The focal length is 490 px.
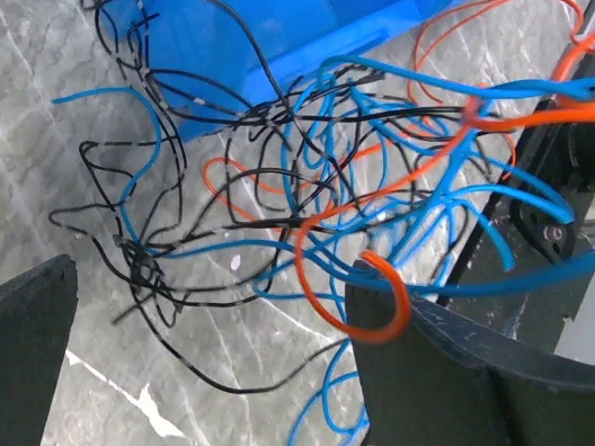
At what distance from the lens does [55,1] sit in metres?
0.21

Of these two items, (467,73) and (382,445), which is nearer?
(382,445)

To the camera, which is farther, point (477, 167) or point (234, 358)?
point (477, 167)

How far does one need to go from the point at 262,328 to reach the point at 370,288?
148 millimetres

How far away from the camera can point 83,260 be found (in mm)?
212

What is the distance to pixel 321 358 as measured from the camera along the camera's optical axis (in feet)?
0.94

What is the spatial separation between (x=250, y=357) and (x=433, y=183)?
0.573 ft

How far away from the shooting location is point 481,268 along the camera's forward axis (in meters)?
0.37

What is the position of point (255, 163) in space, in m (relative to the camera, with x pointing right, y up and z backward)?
(-0.024, 0.033, -0.266)

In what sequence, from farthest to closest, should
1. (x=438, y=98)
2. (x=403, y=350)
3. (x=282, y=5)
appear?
(x=438, y=98) > (x=282, y=5) > (x=403, y=350)

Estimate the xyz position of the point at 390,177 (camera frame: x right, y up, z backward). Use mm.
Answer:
(58, 30, -323)

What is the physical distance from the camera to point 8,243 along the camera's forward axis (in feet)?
0.64

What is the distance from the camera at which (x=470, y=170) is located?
0.37 meters

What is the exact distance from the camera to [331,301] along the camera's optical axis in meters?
0.29

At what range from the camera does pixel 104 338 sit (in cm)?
21.6

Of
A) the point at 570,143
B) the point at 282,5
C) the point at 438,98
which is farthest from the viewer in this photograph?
the point at 570,143

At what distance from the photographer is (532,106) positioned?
1.358 feet

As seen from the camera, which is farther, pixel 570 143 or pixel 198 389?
pixel 570 143

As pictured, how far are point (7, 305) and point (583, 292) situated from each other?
0.45 meters

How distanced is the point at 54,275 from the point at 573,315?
1.369 ft

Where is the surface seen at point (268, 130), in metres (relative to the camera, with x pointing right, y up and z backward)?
(-0.017, 0.052, -0.271)

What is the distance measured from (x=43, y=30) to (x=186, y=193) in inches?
3.96

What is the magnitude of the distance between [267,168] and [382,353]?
164mm
